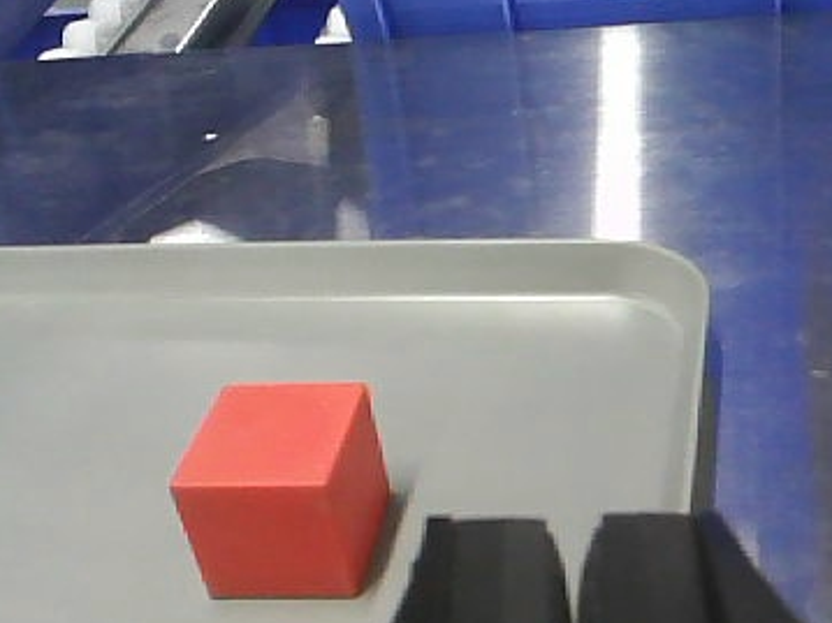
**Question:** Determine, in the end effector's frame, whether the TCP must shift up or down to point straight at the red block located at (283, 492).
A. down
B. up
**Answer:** A.

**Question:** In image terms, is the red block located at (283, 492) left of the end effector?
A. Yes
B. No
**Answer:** A.

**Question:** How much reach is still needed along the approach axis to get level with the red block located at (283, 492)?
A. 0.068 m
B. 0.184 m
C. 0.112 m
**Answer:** C.

